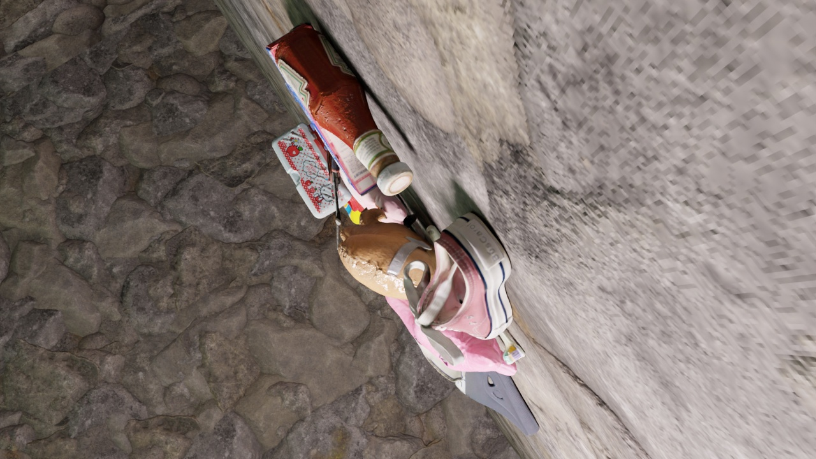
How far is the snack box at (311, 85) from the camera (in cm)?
71.3
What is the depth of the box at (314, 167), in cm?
112.2
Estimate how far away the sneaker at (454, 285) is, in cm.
55.5
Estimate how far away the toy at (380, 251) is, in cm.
76.3
